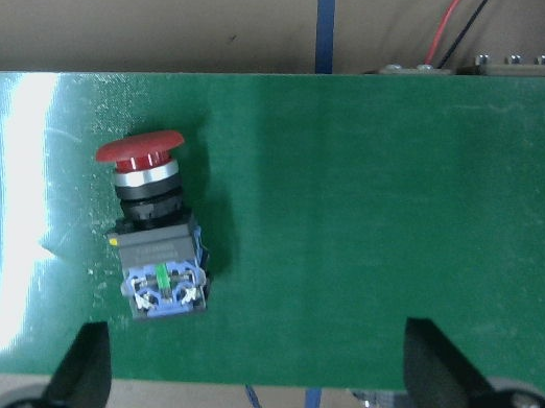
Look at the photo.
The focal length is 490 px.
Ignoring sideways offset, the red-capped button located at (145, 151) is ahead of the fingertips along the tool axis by 0.06 m.
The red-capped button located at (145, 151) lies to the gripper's left.
